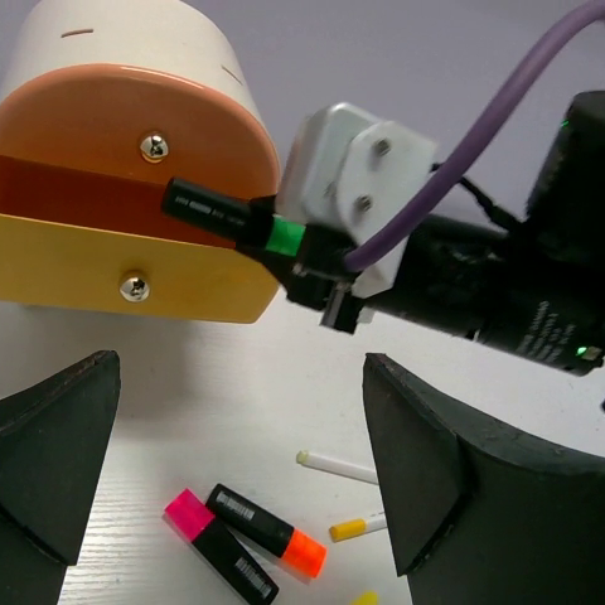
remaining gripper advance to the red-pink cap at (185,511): 3.8 cm.
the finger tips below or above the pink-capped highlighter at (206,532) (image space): Above.
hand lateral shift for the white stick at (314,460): Right: 5.9 cm.
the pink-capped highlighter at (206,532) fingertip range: 27.7 cm.
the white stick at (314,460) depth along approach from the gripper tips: 10.0 cm.
